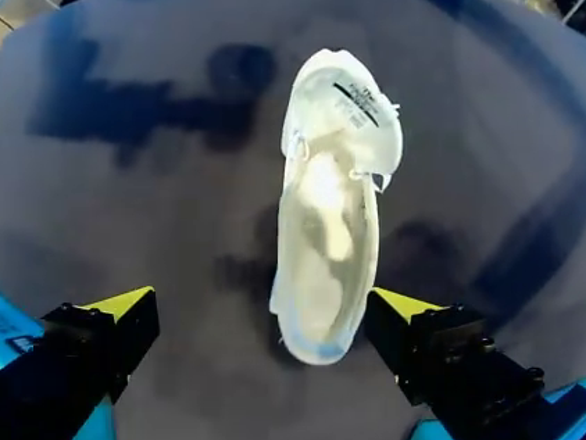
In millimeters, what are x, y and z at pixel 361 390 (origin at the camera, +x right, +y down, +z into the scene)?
(81, 195, 287)

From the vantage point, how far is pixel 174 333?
1.007 ft

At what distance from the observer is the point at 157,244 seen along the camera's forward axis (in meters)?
0.31

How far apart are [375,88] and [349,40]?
0.24 metres

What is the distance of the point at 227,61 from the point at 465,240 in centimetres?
35.6

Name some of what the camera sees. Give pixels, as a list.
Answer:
- shoe (329,208)

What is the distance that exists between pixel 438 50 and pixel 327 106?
0.26m

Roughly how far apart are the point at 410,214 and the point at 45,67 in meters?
0.67

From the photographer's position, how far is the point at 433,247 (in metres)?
0.29

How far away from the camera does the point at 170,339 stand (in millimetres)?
307

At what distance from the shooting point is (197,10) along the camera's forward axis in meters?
0.33

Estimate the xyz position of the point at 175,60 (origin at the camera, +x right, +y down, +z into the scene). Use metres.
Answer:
(-0.155, -0.211, 0.327)

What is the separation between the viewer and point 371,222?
19.5 cm

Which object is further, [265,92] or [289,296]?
[265,92]

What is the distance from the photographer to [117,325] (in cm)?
7.1

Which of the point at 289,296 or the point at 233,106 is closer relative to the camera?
the point at 289,296

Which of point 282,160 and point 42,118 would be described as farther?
point 42,118

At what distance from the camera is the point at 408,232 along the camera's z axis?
294mm
